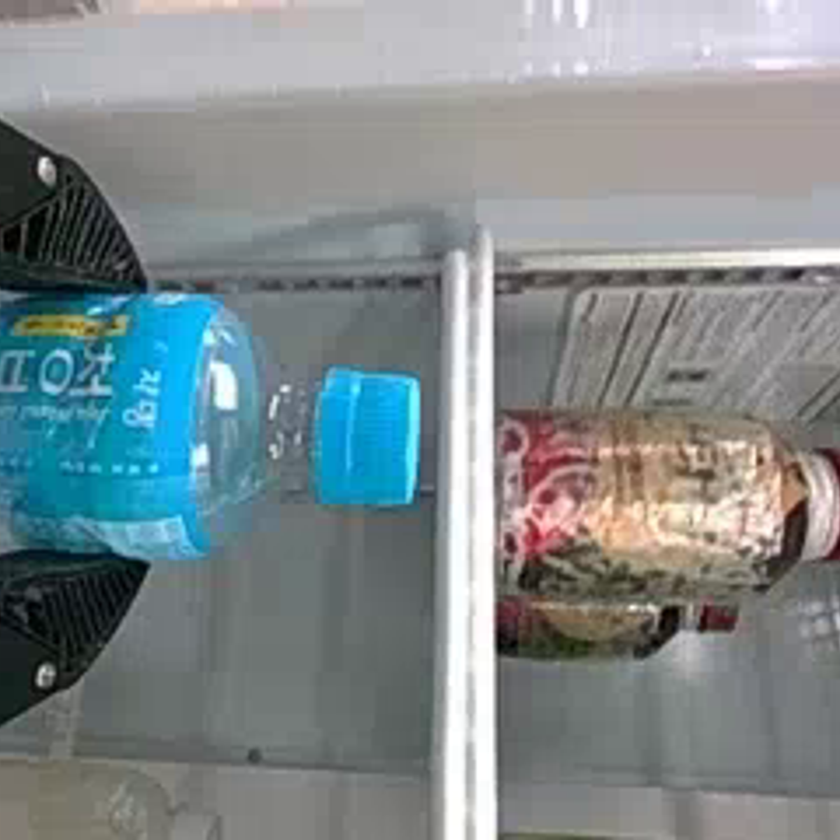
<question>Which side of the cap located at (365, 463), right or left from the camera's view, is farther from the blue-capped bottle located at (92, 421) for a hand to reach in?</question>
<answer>right</answer>
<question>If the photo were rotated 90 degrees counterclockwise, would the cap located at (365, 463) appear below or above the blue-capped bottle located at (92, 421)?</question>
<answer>above</answer>
